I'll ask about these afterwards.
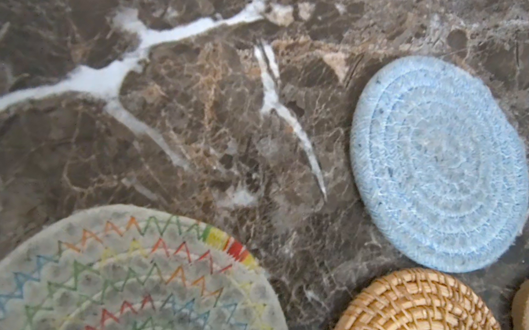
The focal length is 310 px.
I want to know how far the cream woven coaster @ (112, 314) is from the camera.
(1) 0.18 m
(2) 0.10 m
2
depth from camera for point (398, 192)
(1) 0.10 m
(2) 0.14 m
2
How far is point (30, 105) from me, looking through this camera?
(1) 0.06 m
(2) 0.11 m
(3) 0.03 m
2
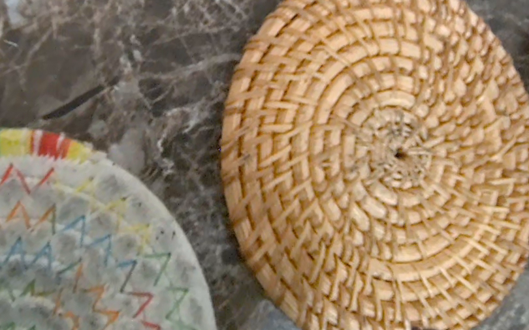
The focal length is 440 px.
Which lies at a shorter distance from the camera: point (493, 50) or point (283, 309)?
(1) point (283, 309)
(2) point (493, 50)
1
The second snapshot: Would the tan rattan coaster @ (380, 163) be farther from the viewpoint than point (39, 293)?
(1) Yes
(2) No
1
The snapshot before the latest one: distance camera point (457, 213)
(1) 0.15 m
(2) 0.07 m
1
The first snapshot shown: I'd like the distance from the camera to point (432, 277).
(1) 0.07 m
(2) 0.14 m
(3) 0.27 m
2
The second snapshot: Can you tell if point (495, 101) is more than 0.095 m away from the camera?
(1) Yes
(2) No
1
